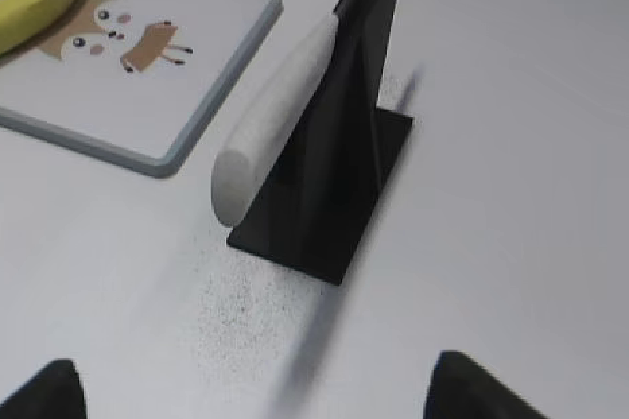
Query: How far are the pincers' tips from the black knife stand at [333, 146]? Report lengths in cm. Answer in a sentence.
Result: Measured from the fingertips, the black knife stand at [333, 146] is 28.9 cm away.
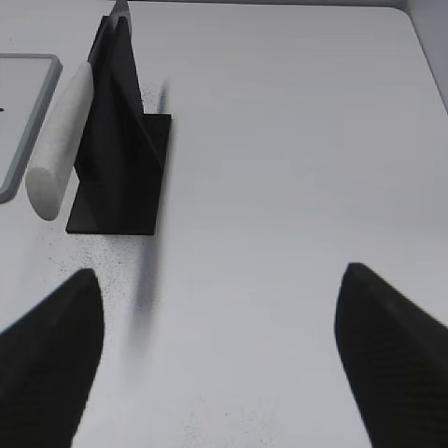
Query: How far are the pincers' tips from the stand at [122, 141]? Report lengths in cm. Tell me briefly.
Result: Measured from the fingertips, the stand is 31.2 cm away.
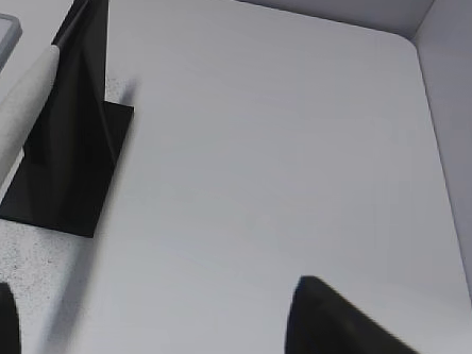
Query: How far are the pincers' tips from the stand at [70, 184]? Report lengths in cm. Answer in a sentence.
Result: Measured from the fingertips, the stand at [70, 184] is 32.1 cm away.
